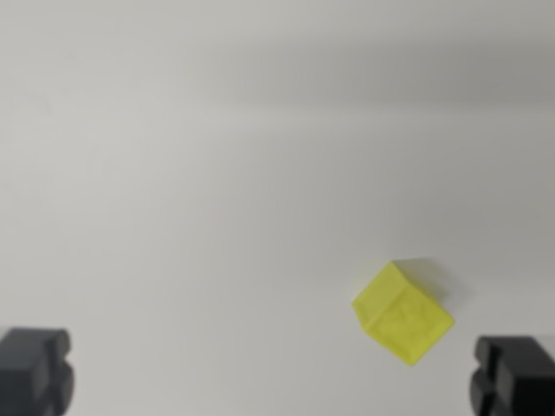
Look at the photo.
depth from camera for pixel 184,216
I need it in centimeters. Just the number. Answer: 45.1
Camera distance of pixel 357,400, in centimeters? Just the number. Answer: 49.9
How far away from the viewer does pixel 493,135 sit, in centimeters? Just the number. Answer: 44.1
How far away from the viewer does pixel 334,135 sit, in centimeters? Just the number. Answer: 43.8
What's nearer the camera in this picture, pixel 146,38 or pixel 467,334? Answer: pixel 146,38
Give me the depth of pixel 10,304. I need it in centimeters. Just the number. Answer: 46.6
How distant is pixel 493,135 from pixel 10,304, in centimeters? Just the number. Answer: 45.3
